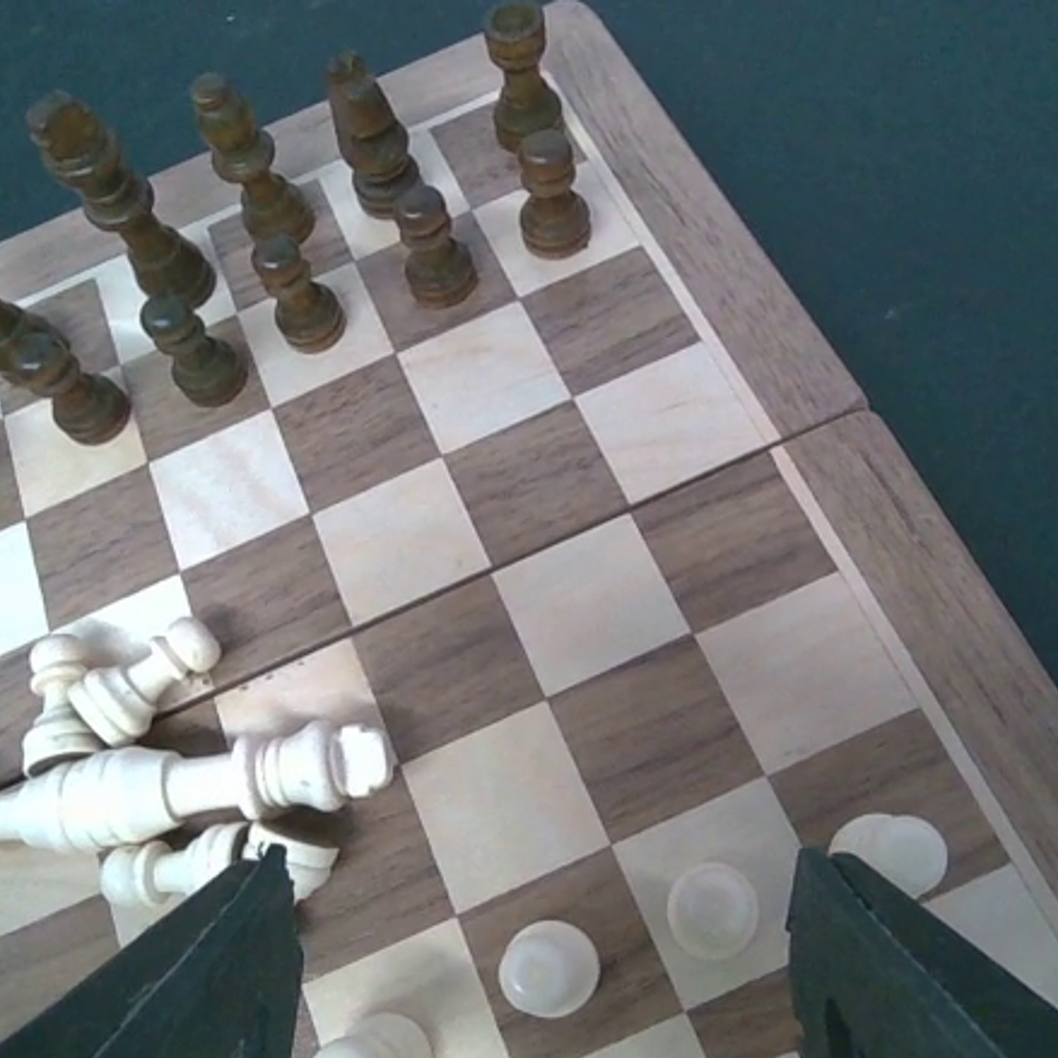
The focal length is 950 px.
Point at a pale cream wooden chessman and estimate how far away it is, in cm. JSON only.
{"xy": [121, 796], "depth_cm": 16.7}
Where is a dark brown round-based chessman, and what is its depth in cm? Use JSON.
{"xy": [555, 215], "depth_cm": 20.7}
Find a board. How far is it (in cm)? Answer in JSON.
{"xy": [577, 529], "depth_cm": 19.2}
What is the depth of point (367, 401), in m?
0.210
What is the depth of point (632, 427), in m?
0.198
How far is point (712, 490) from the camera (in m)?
0.190
